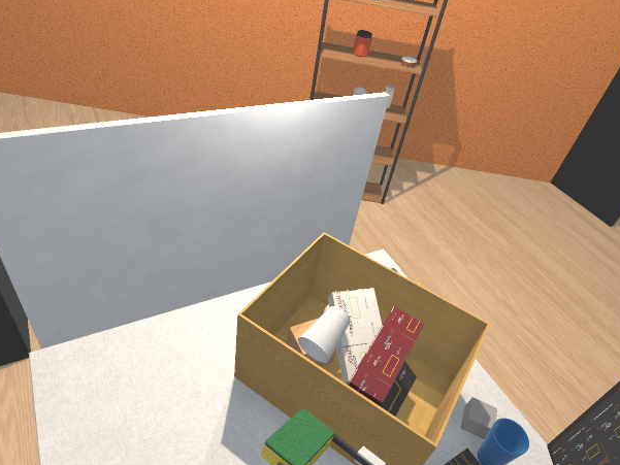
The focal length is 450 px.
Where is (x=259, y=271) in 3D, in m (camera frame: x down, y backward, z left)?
(0.122, -1.422, 0.157)

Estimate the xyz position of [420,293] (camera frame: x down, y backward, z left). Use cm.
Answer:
(12.9, -96.4, -23.5)

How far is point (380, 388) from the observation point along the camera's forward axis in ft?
2.549

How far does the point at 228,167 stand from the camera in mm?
1099

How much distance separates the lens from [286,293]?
100.3 cm

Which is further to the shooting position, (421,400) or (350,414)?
(421,400)

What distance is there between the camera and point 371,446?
815 millimetres

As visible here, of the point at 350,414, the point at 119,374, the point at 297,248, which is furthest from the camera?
the point at 297,248

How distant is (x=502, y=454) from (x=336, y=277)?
0.489 m

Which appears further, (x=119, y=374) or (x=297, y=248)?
(x=297, y=248)

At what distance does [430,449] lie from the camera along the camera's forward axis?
71.7 centimetres

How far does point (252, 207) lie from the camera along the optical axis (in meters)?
1.225

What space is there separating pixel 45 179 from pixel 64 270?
0.854 feet

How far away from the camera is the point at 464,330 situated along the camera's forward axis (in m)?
0.947

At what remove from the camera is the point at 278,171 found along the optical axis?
1.182m

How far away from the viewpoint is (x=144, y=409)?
0.909 m

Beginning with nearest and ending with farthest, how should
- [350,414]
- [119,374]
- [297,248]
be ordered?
[350,414]
[119,374]
[297,248]

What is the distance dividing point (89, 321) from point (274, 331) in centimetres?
52.9

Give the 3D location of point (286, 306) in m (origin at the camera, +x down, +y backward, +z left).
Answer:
(0.171, -1.048, 0.054)

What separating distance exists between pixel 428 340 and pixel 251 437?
43.3 cm

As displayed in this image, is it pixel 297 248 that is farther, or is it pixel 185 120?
pixel 297 248

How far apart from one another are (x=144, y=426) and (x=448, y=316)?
64.4 centimetres

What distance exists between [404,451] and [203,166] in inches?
28.57
